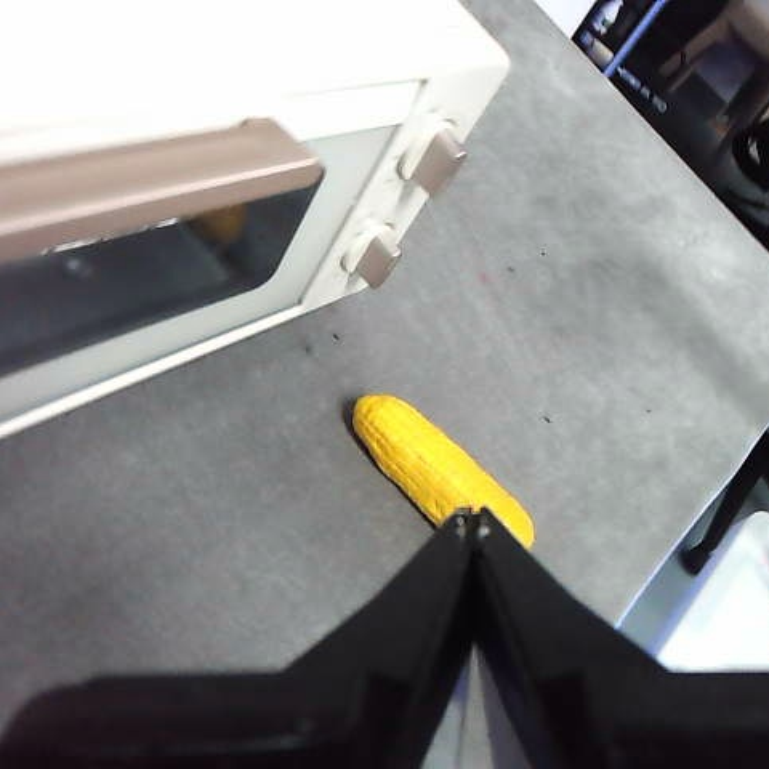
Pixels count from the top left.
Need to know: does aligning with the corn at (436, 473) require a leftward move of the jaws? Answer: Yes
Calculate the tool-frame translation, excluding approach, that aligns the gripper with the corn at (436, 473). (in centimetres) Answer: 2 left, 12 down
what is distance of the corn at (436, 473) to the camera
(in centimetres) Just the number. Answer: 42
